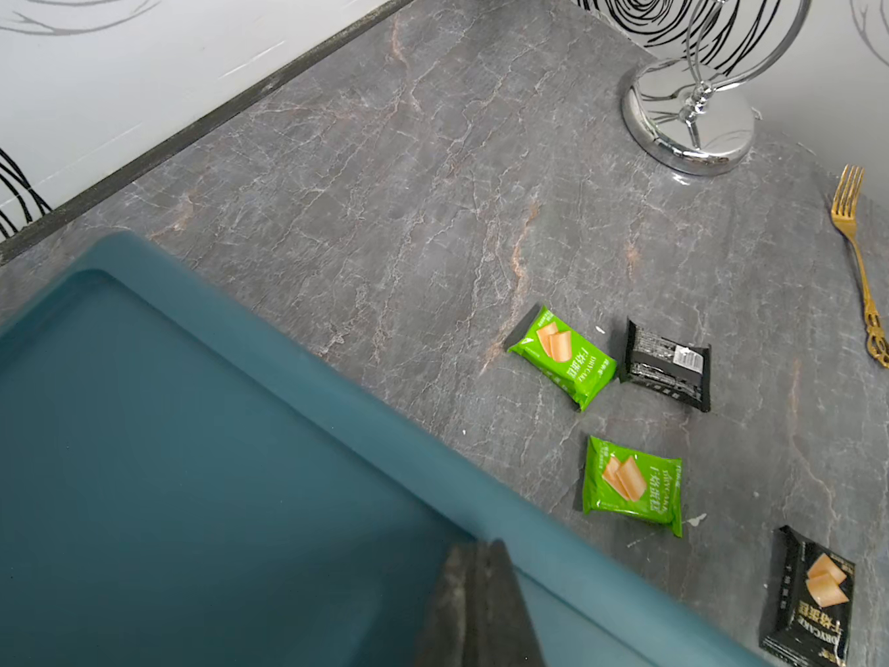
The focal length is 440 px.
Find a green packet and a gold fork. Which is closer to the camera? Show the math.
Green packet: at (632, 484), depth ≈ 31.8 cm
Gold fork: at (852, 177), depth ≈ 46.7 cm
Depths: 31.8 < 46.7
Answer: green packet
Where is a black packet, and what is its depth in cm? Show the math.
Pixel: (808, 638)
Edges: (778, 603), (850, 615)
Span in pixels = √((850 − 778)² + (615 − 603)²) = 73 px
Physical span ≈ 4.8 cm
Depth = focal length × physical span / span in pixels = 440 × 4.8 / 73 = 28.9 cm
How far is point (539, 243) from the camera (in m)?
0.408
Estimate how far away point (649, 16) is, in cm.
57.8
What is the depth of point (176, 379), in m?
0.106
